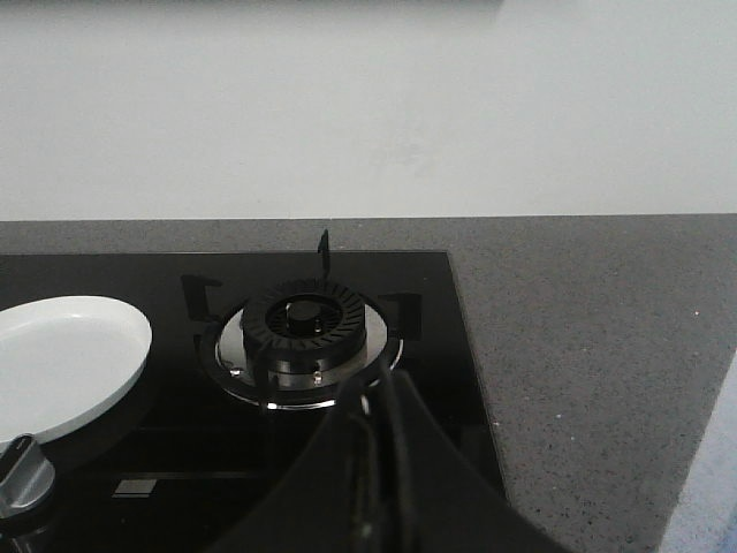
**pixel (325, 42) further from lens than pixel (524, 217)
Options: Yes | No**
No

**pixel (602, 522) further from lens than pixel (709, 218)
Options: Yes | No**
No

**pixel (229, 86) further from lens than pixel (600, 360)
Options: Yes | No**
Yes

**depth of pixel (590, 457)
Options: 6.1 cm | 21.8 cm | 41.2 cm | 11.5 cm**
41.2 cm

